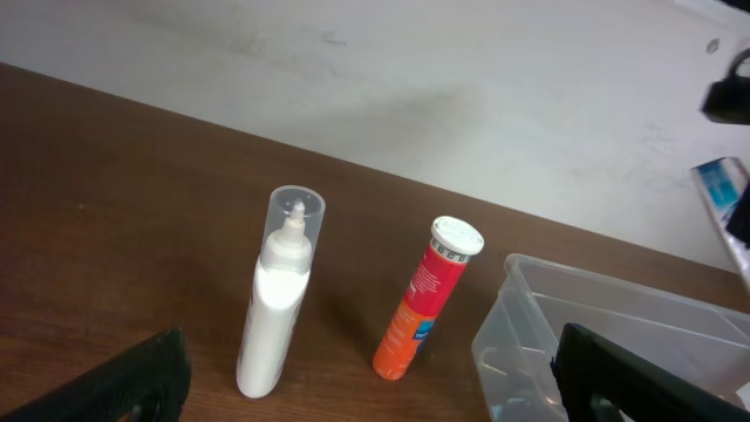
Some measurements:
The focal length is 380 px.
Looking through the camera, the white bottle near column 298, row 204 is about twenty centimetres away.
